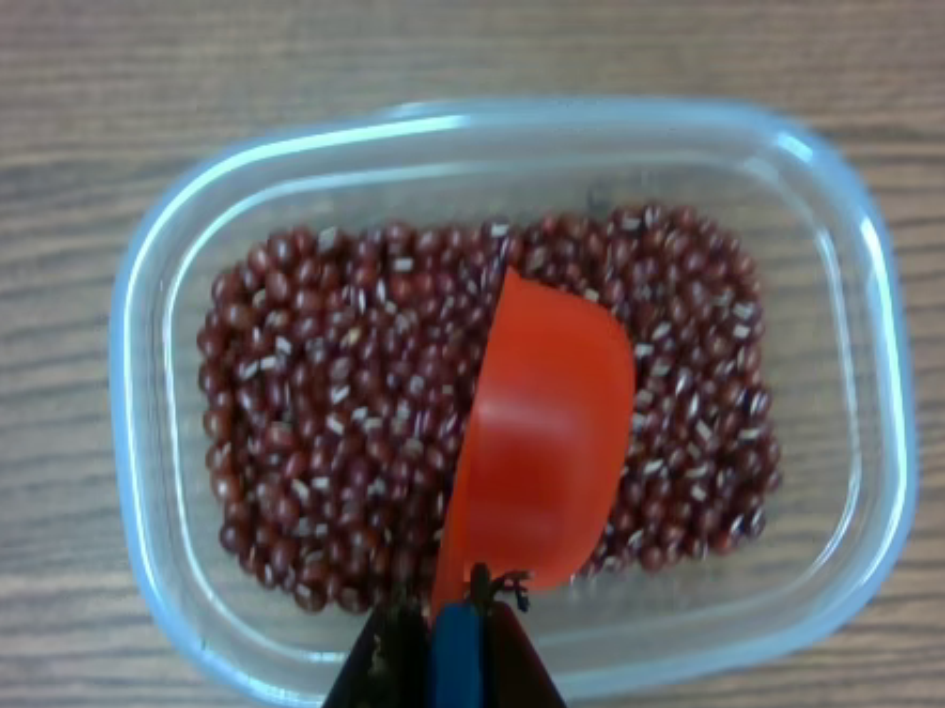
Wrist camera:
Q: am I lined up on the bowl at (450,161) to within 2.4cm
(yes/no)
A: No.
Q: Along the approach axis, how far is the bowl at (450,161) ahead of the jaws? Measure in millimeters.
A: 77mm more.
